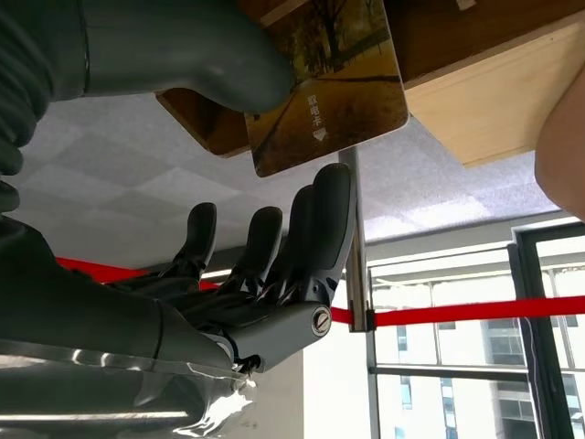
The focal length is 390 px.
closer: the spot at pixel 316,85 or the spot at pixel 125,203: spot at pixel 316,85
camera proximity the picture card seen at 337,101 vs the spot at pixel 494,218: picture card seen at 337,101
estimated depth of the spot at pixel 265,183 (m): 2.27
